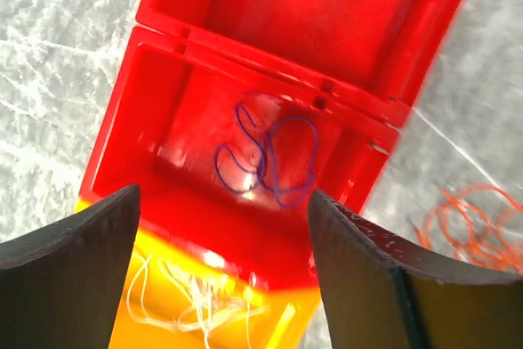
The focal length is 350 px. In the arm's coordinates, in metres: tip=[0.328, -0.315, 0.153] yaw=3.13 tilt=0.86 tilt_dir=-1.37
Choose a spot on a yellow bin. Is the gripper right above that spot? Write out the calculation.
Yellow bin: pixel (287, 330)
Going straight down, the gripper lands at: (269, 169)
Offset right in the picture ~ 0.020 m
Offset up in the picture ~ -0.112 m
Picture right, in the arm's axes = (cos(yaw), sin(yaw)) = (cos(3.13), sin(3.13)) = (-1.000, 0.012)
Picture up, in the arm's axes = (-sin(yaw), cos(yaw)) = (-0.012, -1.000)
Move = offset right * picture right + offset up * picture up = 0.020 * (-1.000, 0.012) + (-0.112) * (-0.012, -1.000) = (-0.019, 0.112) m
Goal = tip + move = (0.328, -0.315) + (-0.019, 0.112) = (0.309, -0.203) m
Length of the move = sqrt((-0.019)**2 + 0.112**2) = 0.114 m
Lined up (within 0.02 m)? 0.114 >= 0.02, so no
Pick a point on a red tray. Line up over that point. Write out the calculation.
Red tray: pixel (118, 129)
Going straight down, the gripper lands at: (269, 169)
Offset right in the picture ~ -0.090 m
Offset up in the picture ~ 0.029 m
Picture right, in the arm's axes = (cos(yaw), sin(yaw)) = (cos(3.13), sin(3.13)) = (-1.000, 0.012)
Picture up, in the arm's axes = (-sin(yaw), cos(yaw)) = (-0.012, -1.000)
Move = offset right * picture right + offset up * picture up = -0.090 * (-1.000, 0.012) + 0.029 * (-0.012, -1.000) = (0.090, -0.030) m
Goal = tip + move = (0.328, -0.315) + (0.090, -0.030) = (0.418, -0.345) m
Length of the move = sqrt(0.090**2 + (-0.030)**2) = 0.095 m
Lined up before the move (within 0.02 m)? 0.095 >= 0.02, so no
